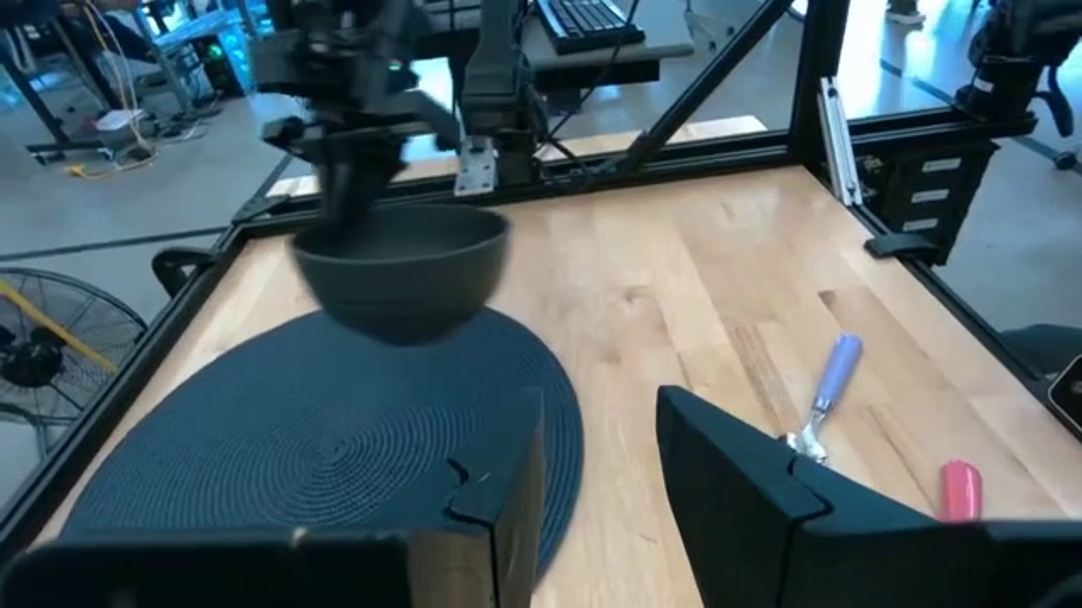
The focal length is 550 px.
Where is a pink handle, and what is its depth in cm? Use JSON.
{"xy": [964, 483], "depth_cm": 32.3}
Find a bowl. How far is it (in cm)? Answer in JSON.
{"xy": [399, 271], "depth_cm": 30.9}
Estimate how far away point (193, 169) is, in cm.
329.1
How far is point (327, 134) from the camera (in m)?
0.39
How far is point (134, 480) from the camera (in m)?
0.41
